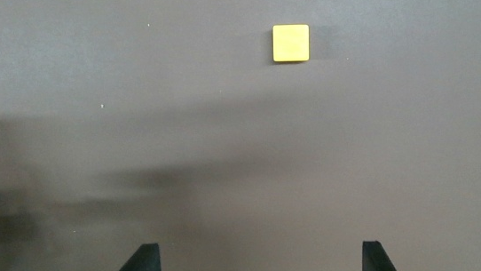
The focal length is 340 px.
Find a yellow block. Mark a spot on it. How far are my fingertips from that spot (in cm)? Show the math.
Where the fingertips would meet: pixel (261, 248), depth ≈ 16.4 cm
Yellow block: pixel (291, 43), depth ≈ 48.4 cm
Ahead = object depth - fingertip depth = 48.4 - 16.4 = 32.0 cm
Right of the fingertips ≈ 2.1 cm
Down from the fingertips ≈ -17.1 cm
Distance = √(ahead² + right² + down²) = √(32.0² + 2.1² + (-17.1)²) = 36.3 cm
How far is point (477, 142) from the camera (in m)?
0.550
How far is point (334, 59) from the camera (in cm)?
53.1
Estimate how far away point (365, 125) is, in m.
0.551
